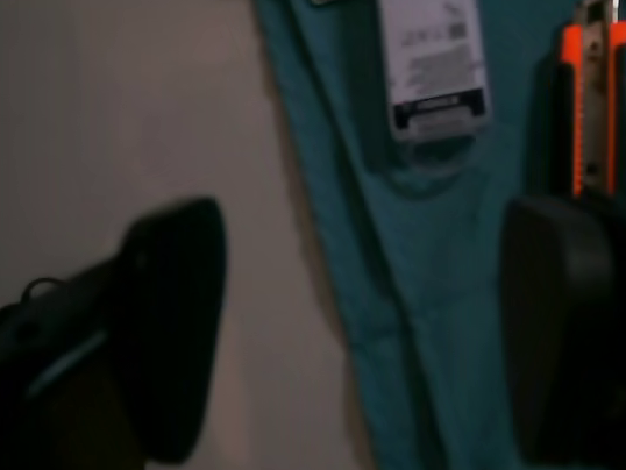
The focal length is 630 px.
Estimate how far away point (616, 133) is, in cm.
28.4
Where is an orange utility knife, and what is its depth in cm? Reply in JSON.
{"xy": [594, 148], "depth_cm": 28.5}
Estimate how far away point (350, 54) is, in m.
0.33
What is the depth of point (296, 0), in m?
0.34
